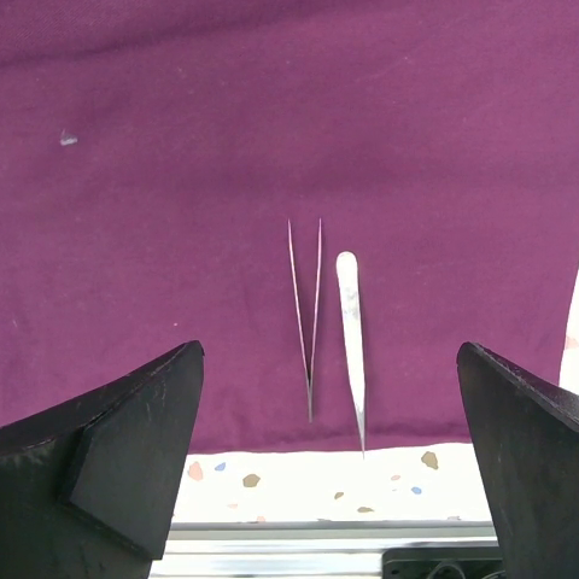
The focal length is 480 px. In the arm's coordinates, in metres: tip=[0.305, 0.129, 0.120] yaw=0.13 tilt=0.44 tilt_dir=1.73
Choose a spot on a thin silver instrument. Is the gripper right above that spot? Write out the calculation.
Thin silver instrument: pixel (346, 259)
Going straight down, the gripper lands at: (334, 244)
Offset right in the picture ≈ 0.006 m
Offset up in the picture ≈ -0.009 m
Picture right, in the arm's axes = (cos(yaw), sin(yaw)) = (cos(0.13), sin(0.13)) = (0.992, 0.130)
Picture up, in the arm's axes = (-sin(yaw), cos(yaw)) = (-0.130, 0.992)
Move = offset right * picture right + offset up * picture up = 0.006 * (0.992, 0.130) + (-0.009) * (-0.130, 0.992) = (0.007, -0.008) m
Target = tip + move = (0.305, 0.129) + (0.007, -0.008) = (0.312, 0.121) m
Distance to move = sqrt(0.007^2 + (-0.008)^2) = 0.011 m
Lined up (within 0.02 m)? 0.011 < 0.02, so yes
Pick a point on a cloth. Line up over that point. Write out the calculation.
Cloth: pixel (133, 147)
Going straight down, the gripper lands at: (334, 244)
Offset right in the picture ≈ -0.095 m
Offset up in the picture ≈ 0.050 m
Picture right, in the arm's axes = (cos(yaw), sin(yaw)) = (cos(0.13), sin(0.13)) = (0.992, 0.130)
Picture up, in the arm's axes = (-sin(yaw), cos(yaw)) = (-0.130, 0.992)
Move = offset right * picture right + offset up * picture up = -0.095 * (0.992, 0.130) + 0.050 * (-0.130, 0.992) = (-0.101, 0.037) m
Target = tip + move = (0.305, 0.129) + (-0.101, 0.037) = (0.204, 0.166) m
Distance to move = sqrt((-0.101)^2 + 0.037^2) = 0.108 m
Lined up to begin with (within 0.02 m)? 0.108 >= 0.02, so no
